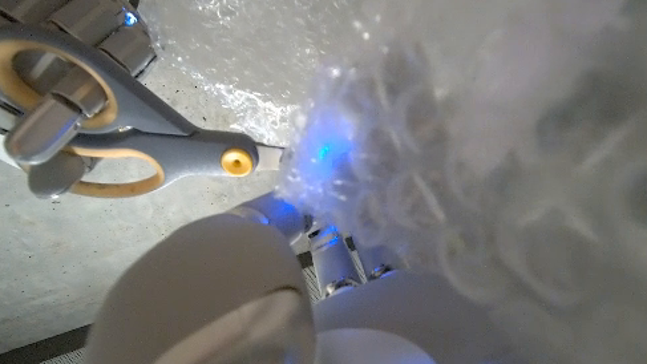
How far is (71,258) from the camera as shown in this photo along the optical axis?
97.3 centimetres

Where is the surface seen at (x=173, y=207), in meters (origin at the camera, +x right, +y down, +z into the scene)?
(-0.475, 0.079, 1.000)

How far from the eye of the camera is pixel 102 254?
39.62 inches

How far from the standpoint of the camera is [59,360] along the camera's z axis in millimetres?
1107

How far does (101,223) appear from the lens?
93.6 cm

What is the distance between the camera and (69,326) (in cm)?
116.1

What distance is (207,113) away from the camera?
85.6 cm

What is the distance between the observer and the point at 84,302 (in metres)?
1.110

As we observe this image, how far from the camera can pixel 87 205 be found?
2.891 ft

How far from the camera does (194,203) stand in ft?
3.364
